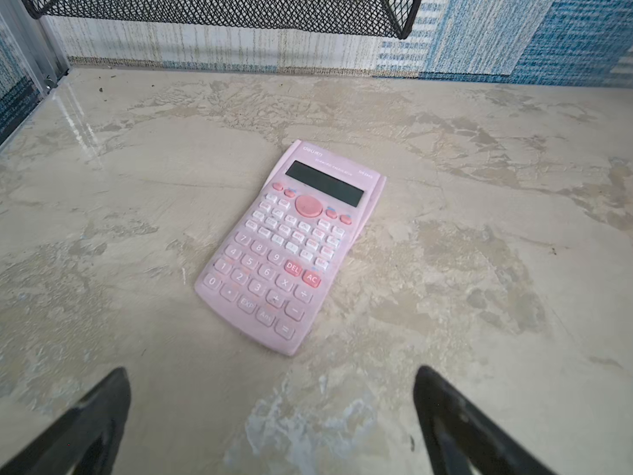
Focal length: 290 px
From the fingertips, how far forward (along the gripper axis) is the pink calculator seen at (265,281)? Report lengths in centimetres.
Around 8.0 cm forward.
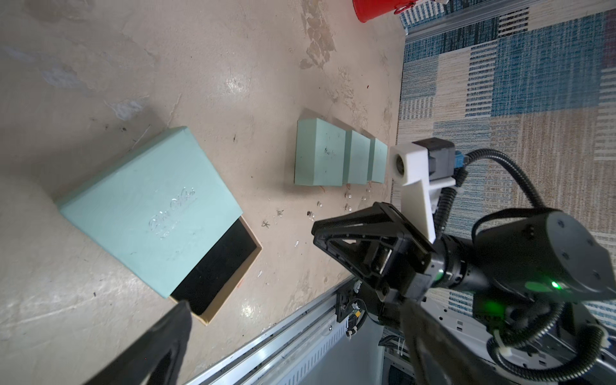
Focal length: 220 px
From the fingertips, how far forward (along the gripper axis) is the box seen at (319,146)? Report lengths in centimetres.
Around 23.4 cm forward.
